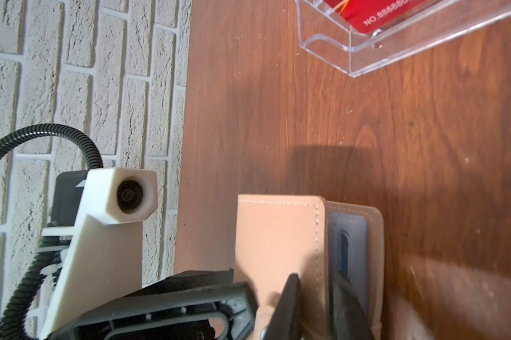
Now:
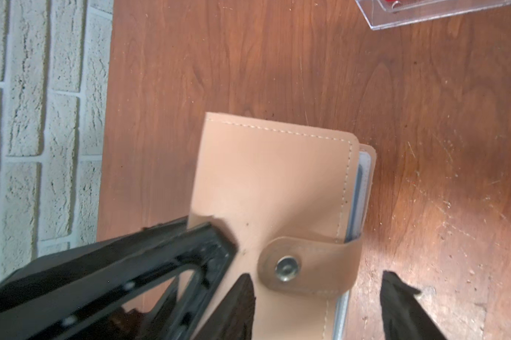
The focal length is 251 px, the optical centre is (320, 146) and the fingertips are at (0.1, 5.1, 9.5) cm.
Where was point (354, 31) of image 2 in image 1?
[333, 82]
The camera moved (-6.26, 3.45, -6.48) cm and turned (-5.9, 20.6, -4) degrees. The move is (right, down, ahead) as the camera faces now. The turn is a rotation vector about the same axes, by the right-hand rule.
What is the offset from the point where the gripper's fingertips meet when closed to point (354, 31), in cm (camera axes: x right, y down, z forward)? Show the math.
In image 1: (333, 82)
Lens distortion: small
Without the rotation = (333, 82) rotated by (5.9, -20.6, 4) degrees = (245, 48)
Shift in x = 245 - 354 = -109 px
Pixels from centre = 245 - 320 = -75 px
Depth = (focal length · move right - pixels from centre · move ahead) / shift = (251 · (-6.26) - (-75) · (-6.48)) / (-109) = (-1571.26 - 486) / (-109) = -2057.26 / (-109) = 18.9 cm
Right of the camera ≈ 2.6 cm
Down from the camera ≈ -8.1 cm
From the fingertips = (right, down, depth) - fingertips = (2.6, -8.1, 18.9) - (0.1, 5.1, 9.5) = (2.5, -13.2, 9.4) cm
Is that point where the fingertips would close? no
